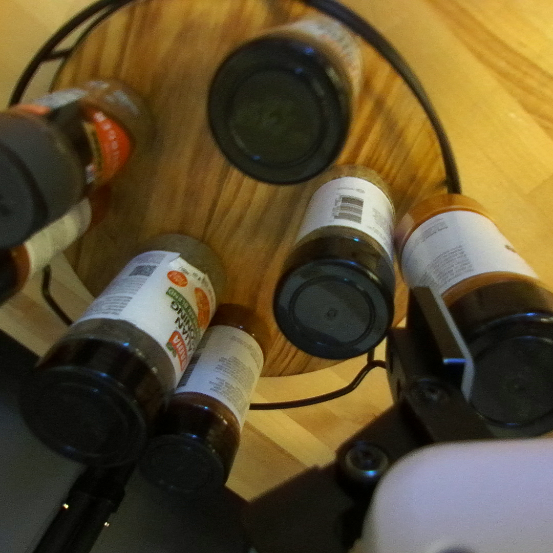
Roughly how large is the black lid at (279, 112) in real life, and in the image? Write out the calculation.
Real span ≈ 4.2 cm
Endpoints: (279, 37), (279, 183)
Span in pixels = 183 - 37 = 146 px
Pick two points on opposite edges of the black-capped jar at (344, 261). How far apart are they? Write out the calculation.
Real span ≈ 3.8 cm
Endpoints: (287, 258), (393, 265)
Span in pixels = √((393 - 287)² + (265 - 258)²) = 106 px
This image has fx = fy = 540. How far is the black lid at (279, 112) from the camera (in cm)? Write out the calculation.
Distance = focal length · real span / span in pixels = 540 · 4.2 / 146 = 15.5 cm
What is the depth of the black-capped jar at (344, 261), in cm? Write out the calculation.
Distance = focal length · real span / span in pixels = 540 · 3.8 / 106 = 19.4 cm
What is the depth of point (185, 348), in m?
0.250
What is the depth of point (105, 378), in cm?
20.4
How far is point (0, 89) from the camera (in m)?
0.309
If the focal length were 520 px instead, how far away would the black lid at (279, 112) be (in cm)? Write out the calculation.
Distance = focal length · real span / span in pixels = 520 · 4.2 / 146 = 15.0 cm
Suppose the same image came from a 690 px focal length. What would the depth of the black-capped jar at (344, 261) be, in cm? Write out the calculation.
Distance = focal length · real span / span in pixels = 690 · 3.8 / 106 = 24.7 cm
